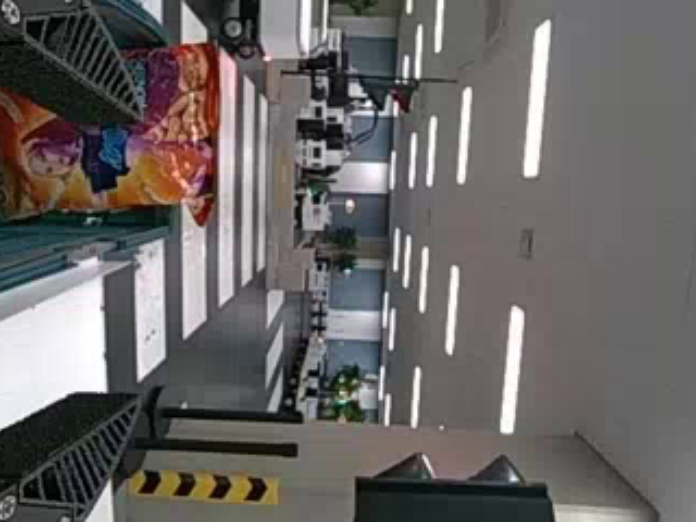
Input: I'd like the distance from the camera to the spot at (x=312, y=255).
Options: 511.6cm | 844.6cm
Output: 844.6cm
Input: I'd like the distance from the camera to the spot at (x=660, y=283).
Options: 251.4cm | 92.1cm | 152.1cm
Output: 251.4cm
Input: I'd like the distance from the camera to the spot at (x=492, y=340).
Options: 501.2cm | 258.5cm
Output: 501.2cm
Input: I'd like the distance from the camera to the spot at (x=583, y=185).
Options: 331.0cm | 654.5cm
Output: 331.0cm
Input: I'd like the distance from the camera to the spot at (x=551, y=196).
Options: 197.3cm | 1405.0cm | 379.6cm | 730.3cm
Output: 379.6cm
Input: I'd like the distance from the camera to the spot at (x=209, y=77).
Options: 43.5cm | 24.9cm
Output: 43.5cm
